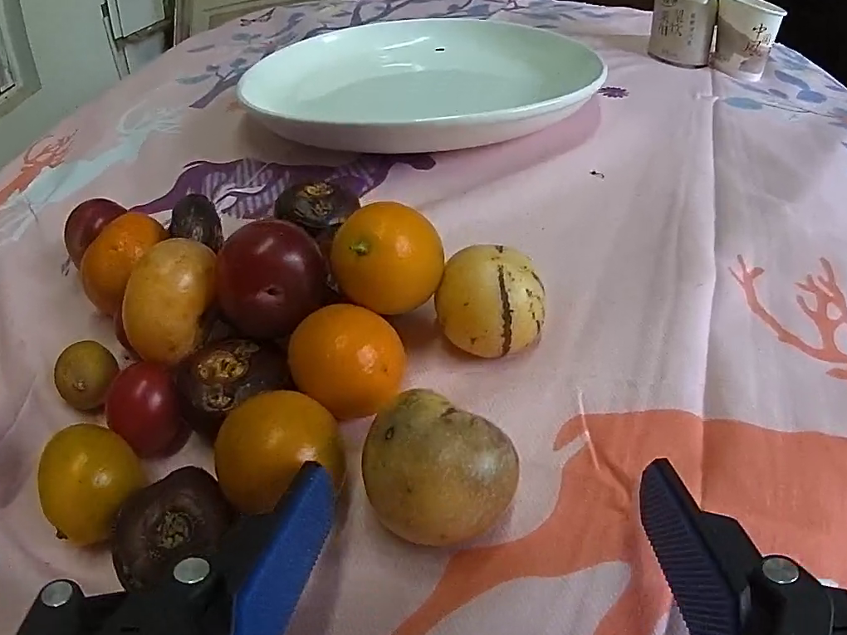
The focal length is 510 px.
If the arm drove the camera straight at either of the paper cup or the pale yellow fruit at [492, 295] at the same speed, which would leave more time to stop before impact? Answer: The paper cup.
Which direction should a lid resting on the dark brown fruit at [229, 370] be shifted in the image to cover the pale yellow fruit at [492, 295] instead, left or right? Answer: Right.
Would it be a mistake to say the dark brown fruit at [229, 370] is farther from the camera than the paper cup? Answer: Yes.
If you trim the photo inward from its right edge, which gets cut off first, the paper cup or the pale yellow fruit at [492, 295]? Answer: The paper cup.
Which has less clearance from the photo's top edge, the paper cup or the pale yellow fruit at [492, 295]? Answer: The paper cup.
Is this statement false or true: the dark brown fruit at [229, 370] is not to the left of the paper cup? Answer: False.
